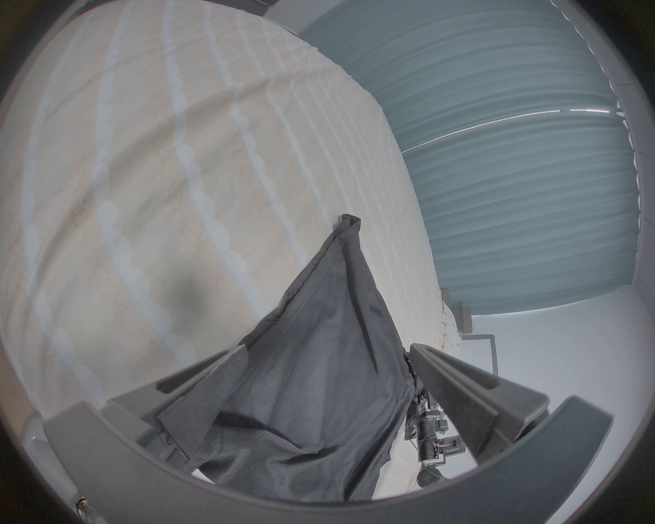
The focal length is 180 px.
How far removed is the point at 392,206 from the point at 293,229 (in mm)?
437

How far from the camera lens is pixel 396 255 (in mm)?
477

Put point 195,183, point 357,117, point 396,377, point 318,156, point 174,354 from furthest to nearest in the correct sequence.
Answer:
1. point 357,117
2. point 396,377
3. point 318,156
4. point 195,183
5. point 174,354

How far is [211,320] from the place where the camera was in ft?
0.400

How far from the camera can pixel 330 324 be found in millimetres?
219

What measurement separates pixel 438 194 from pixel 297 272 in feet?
4.891

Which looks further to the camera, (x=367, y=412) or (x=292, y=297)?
(x=367, y=412)

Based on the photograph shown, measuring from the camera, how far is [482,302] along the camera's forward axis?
1.390 m

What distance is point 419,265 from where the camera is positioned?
28.82 inches

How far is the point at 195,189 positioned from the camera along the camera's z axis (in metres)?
0.122

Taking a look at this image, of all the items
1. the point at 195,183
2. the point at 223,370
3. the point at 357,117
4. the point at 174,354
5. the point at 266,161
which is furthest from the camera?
the point at 357,117

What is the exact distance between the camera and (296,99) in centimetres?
23.9

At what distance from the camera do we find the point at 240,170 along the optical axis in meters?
0.157

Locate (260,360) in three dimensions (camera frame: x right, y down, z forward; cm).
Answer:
(-6.0, 8.9, 14.0)

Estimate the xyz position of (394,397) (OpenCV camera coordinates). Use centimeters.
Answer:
(16.5, 33.2, 35.0)

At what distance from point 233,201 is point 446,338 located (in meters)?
1.397

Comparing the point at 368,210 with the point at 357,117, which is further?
the point at 357,117

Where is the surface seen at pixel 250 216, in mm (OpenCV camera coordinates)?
(-75, -44, 162)

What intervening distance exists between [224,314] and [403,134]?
158.5 cm

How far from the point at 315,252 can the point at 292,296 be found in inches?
2.69

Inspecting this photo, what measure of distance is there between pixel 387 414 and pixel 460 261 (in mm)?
1523

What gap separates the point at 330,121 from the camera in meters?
0.315
